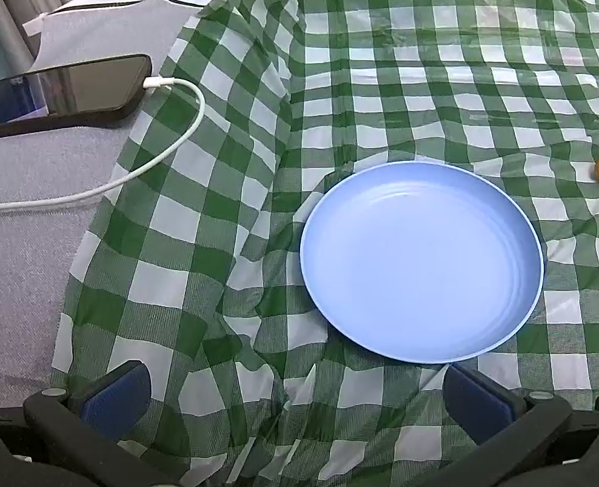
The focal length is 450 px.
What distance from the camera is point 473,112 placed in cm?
47.9

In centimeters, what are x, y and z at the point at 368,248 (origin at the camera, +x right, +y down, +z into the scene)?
(5.9, 0.4, 37.9)

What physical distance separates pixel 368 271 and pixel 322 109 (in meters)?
0.231

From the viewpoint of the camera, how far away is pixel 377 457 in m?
0.274

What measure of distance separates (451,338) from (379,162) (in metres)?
0.193

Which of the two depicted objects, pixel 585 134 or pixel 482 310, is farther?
pixel 585 134

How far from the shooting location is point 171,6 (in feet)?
1.353

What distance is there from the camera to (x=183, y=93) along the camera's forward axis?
366 mm

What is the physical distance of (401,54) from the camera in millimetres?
567

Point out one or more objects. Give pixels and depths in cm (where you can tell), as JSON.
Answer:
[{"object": "white charging cable", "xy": [71, 198]}, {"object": "empty light blue plate", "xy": [420, 264], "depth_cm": 36.7}, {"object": "black phone", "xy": [59, 97], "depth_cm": 29.8}, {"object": "green checked cloth", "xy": [435, 34], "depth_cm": 56.3}]

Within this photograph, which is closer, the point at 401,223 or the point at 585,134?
the point at 401,223

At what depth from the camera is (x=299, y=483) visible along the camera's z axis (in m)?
0.264

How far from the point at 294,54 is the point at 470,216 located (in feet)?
1.090

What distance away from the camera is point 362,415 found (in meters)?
0.292

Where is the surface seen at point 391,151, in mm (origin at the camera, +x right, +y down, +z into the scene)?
(93, -93, 441)

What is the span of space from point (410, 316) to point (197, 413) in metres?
0.178

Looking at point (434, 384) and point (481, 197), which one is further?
point (481, 197)

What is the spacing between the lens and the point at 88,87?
0.996 feet
